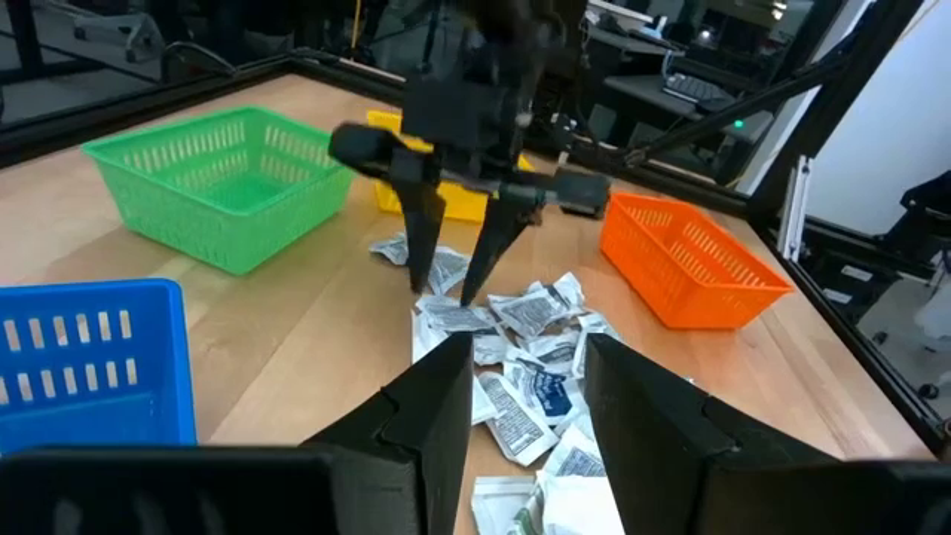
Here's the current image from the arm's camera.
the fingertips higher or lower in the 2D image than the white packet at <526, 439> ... Higher.
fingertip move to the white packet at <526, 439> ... Right by 0.014 m, down by 0.110 m and forward by 0.107 m.
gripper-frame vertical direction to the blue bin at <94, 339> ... Down.
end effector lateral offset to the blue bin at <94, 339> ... Left by 0.170 m.
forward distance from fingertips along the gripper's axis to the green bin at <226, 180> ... 0.303 m.
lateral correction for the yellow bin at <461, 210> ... Left.
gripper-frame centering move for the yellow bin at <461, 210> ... Left by 0.028 m and down by 0.042 m.
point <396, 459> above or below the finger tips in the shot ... Below.
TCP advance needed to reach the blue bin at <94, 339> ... 0.079 m.
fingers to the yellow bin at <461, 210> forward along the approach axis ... 0.341 m.
